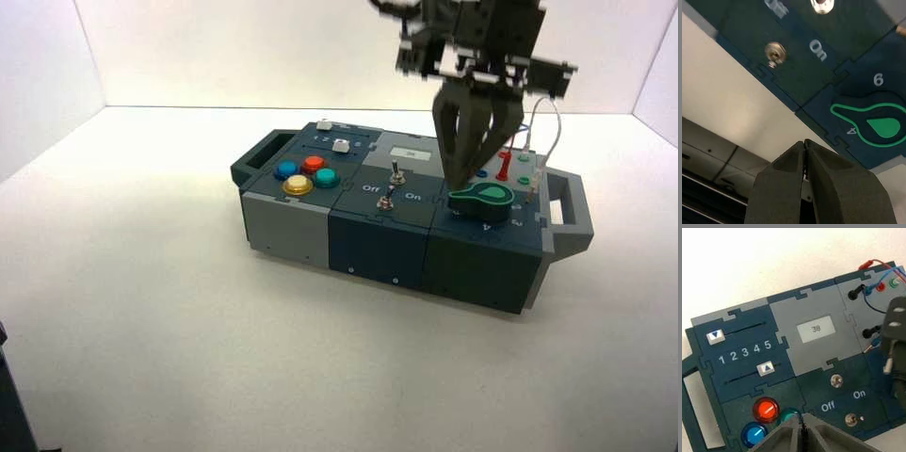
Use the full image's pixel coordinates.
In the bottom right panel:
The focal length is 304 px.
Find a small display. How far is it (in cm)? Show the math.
Pixel: (815, 330)
Edge pixels: (799, 334), (833, 323)
Size in pixels = √((833 - 799)² + (334 - 323)²) = 36 px
Actual size ≈ 4.8 cm
Depth = focal length · actual size / size in pixels = 304 · 4.8 / 36 = 40.5 cm
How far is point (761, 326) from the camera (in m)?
0.383
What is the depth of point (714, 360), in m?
0.366
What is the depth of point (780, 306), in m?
0.391
